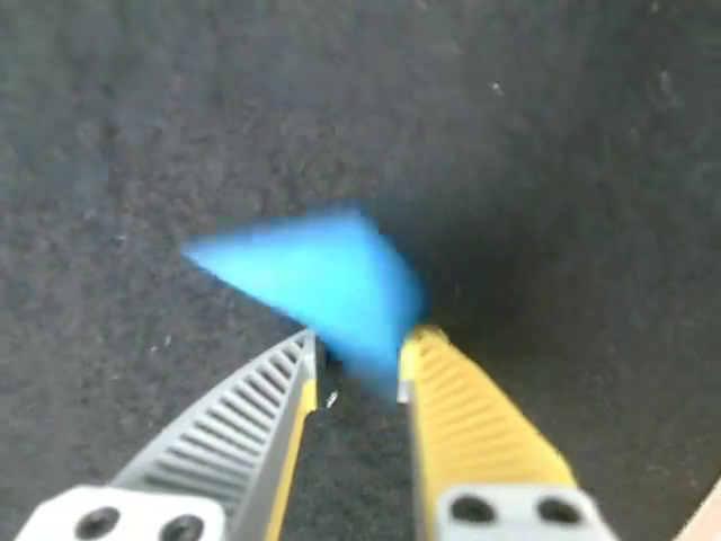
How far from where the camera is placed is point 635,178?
0.106 meters

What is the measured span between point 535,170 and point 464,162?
1.5 cm

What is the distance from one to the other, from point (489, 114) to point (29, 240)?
0.322ft

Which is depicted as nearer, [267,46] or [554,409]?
[267,46]

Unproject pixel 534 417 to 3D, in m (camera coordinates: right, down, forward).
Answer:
(0.047, 0.038, 0.129)

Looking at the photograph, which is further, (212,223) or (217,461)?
(212,223)

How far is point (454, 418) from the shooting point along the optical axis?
94mm

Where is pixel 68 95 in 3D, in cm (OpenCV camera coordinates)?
(-5.2, -3.1, 9.6)

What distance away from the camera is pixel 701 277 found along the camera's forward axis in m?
0.113

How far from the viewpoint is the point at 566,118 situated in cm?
10.2

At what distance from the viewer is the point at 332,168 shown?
10.4cm

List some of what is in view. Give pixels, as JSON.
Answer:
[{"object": "light blue triangle", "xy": [321, 276]}]

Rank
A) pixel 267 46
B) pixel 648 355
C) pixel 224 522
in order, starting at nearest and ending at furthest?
pixel 224 522 < pixel 267 46 < pixel 648 355

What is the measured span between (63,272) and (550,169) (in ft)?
0.346

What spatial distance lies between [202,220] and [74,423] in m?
0.064

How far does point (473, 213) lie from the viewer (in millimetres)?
109

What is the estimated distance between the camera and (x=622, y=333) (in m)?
0.119

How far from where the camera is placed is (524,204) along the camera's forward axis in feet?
0.354
